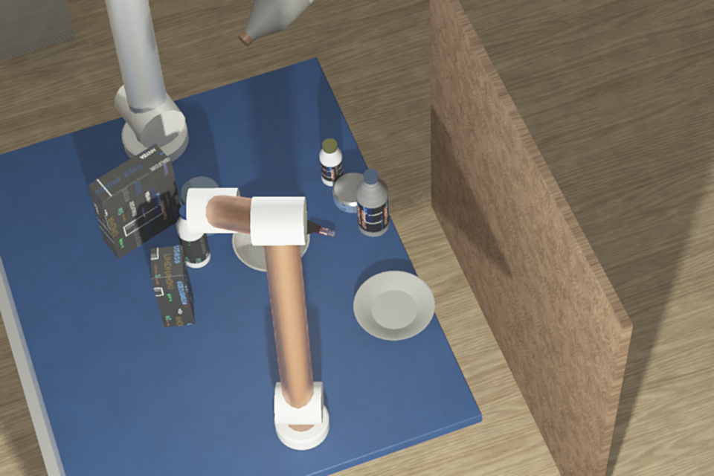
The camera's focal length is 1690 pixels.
The picture puts the bottle at (x=372, y=204) at a depth of 3.38 meters.
From where the picture was taken, the box at (x=172, y=285) is about 3.25 meters away.
Along the camera's viewing axis, the plate at (x=394, y=305) is 3.38 meters out.
